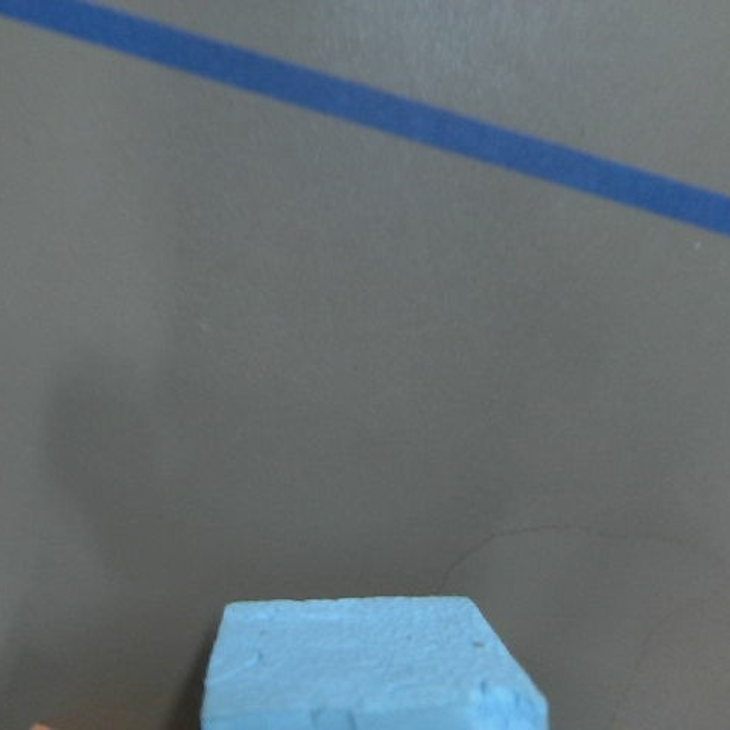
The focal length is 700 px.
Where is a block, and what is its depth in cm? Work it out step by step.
Pixel: (349, 662)
Edge pixels: (210, 663), (516, 663)
Size in the image = 516 − 210 = 306 px
Real size ≈ 5.7 cm
Depth = focal length × real size ÷ size in the image = 700 × 5.7 ÷ 306 = 13.0 cm
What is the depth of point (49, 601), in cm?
19.3
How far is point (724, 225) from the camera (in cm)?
19.3
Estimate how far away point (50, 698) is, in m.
0.195
